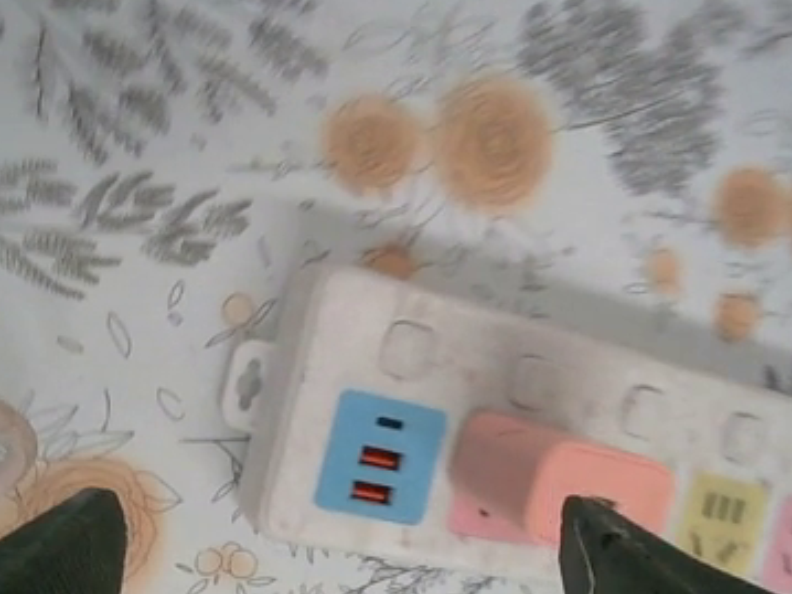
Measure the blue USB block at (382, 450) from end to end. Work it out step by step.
True span: about 3.4 cm
Edges: (367, 515), (395, 399)
Span in the image = sqrt((395 - 367)^2 + (515 - 399)^2) = 119 px
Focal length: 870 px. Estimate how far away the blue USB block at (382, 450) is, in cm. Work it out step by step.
Depth = focal length * true span / span in the image = 870 * 3.4 / 119 = 24.9 cm
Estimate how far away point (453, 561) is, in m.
0.257
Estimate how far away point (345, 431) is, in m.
0.239
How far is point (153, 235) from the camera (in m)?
0.245
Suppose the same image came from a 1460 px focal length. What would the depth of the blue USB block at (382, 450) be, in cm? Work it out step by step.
Depth = focal length * true span / span in the image = 1460 * 3.4 / 119 = 41.7 cm
